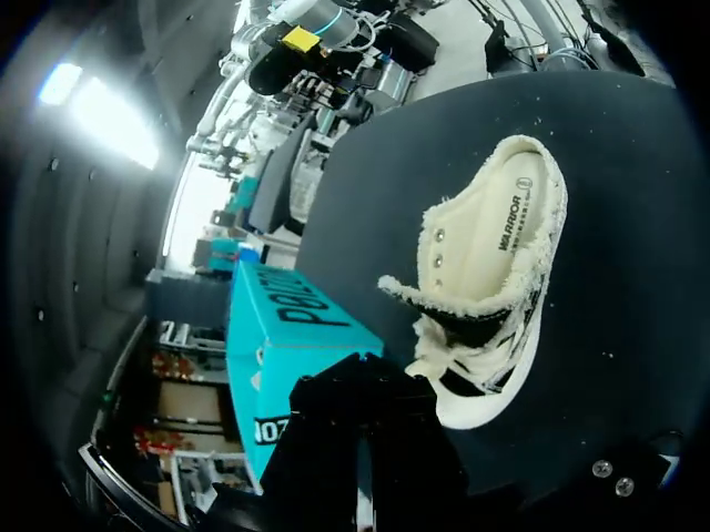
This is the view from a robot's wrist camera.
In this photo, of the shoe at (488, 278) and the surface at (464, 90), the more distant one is the surface at (464, 90).
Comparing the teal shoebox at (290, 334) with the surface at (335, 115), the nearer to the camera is the teal shoebox at (290, 334).
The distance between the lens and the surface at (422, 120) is 0.320 meters.
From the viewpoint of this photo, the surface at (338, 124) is 2.737 meters away.
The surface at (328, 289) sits 0.450 meters from the camera.
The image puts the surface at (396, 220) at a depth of 0.331 meters.
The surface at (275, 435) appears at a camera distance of 0.233 meters.
